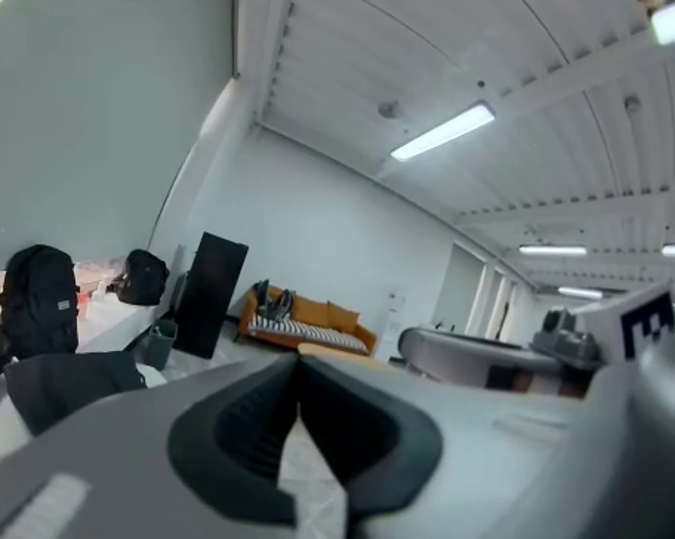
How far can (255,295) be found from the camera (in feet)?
8.21

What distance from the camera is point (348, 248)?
3.33 metres

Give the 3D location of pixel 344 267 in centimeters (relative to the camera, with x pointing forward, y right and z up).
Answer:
(332.8, 10.2, 3.1)

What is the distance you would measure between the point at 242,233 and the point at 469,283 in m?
4.73

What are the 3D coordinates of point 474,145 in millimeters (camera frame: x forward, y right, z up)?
(2167, 1600, 1333)

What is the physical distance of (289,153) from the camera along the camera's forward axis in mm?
2850

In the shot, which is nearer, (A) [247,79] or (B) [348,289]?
(A) [247,79]

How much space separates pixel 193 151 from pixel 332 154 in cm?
207.2

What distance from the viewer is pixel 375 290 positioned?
359.6cm

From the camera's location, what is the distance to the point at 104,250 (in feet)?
2.76

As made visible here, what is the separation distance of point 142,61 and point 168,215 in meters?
1.27

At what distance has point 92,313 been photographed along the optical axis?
0.78 m

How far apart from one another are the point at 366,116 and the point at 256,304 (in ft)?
8.33

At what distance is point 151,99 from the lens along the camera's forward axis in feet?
2.28

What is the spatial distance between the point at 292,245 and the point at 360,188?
1.41 m

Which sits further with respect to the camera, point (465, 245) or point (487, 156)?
point (465, 245)

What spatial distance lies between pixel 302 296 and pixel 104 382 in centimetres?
256.1

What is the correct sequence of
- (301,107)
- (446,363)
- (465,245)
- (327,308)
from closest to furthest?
(446,363)
(301,107)
(327,308)
(465,245)

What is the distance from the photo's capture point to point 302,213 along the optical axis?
2991mm

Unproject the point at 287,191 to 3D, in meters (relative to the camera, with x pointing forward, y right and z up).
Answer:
(2.881, -0.664, 1.072)

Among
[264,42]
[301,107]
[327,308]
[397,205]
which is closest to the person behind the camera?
[264,42]

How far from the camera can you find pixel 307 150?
9.714 feet

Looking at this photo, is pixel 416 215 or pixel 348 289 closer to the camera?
pixel 348 289
